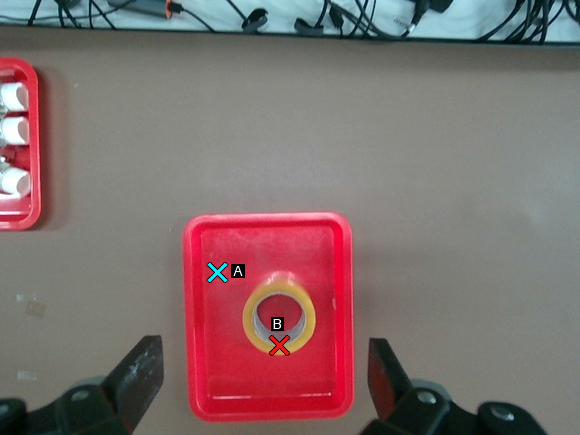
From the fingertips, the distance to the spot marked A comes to 16.9 in.
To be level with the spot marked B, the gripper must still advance 14.0 in.
